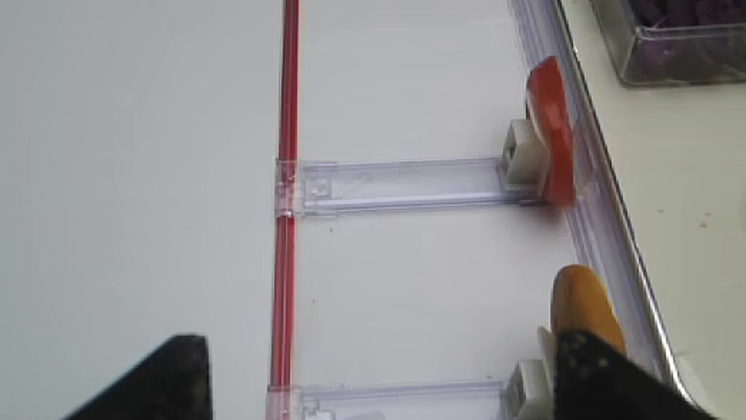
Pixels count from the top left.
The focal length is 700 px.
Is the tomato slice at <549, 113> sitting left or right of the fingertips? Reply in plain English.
Right for the tomato slice at <549, 113>.
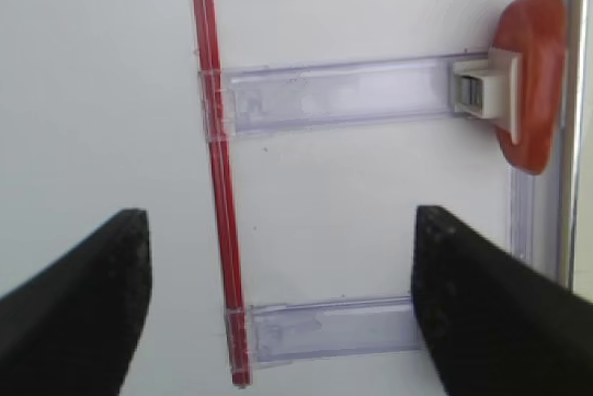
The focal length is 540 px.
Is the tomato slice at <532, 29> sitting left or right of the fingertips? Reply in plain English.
Right for the tomato slice.
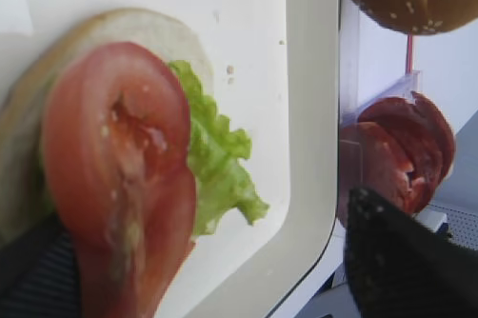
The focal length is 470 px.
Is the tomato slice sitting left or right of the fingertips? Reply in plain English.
Left for the tomato slice.
